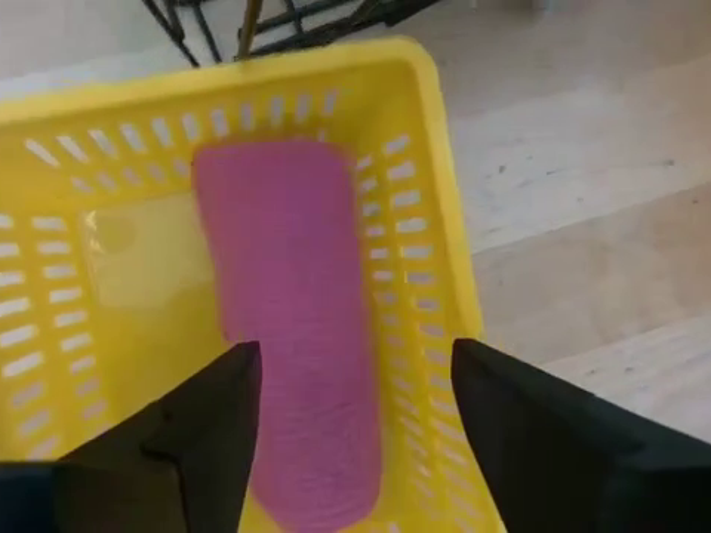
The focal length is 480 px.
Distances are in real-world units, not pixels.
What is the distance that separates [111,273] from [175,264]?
0.064 feet

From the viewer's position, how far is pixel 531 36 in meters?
0.169

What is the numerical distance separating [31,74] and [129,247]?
60 millimetres

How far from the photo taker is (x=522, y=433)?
80mm

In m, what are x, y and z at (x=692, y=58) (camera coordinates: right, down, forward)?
(0.120, -0.075, 0.183)

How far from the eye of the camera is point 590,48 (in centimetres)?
17.4

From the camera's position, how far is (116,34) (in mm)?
141

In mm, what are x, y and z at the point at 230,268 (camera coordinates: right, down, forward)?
(-33, 1, 125)

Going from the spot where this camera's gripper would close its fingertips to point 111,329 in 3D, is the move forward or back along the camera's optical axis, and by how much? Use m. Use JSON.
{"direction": "forward", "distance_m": 0.032}

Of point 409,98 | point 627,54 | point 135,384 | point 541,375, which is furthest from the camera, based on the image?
point 627,54

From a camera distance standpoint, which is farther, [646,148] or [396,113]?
[646,148]

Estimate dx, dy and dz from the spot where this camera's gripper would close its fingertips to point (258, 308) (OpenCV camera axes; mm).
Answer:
(-26, -9, 14)

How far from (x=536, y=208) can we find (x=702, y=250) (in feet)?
0.225

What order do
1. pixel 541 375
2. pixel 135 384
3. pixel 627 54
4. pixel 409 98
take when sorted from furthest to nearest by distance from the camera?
pixel 627 54 → pixel 135 384 → pixel 409 98 → pixel 541 375

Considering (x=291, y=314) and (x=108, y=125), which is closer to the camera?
(x=108, y=125)

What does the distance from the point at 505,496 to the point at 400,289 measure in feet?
0.204

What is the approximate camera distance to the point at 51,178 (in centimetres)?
11.4

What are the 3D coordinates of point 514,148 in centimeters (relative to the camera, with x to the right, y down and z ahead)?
(5.4, -4.0, 17.0)

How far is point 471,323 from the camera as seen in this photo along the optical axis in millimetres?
112

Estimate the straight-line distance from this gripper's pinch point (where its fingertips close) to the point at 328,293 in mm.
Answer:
24

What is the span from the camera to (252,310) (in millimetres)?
124

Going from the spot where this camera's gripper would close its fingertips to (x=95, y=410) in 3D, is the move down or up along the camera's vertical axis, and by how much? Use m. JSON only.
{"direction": "down", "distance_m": 0.023}

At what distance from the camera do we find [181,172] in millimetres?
133

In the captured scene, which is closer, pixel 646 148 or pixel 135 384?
pixel 135 384

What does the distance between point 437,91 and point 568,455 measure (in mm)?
75

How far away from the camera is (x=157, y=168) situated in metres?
0.126
